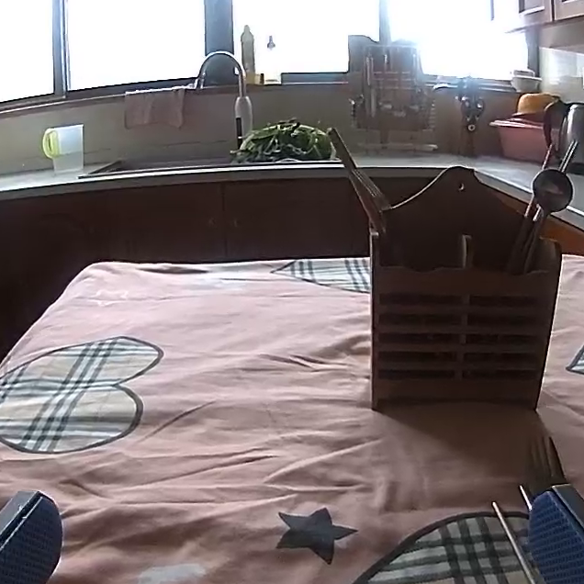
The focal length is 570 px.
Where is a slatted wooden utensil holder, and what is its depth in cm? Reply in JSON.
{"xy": [454, 332], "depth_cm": 42.1}
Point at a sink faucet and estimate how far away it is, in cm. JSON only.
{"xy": [244, 105], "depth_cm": 184.9}
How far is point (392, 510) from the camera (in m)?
0.333
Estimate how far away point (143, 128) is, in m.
1.969
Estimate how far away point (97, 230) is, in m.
1.568
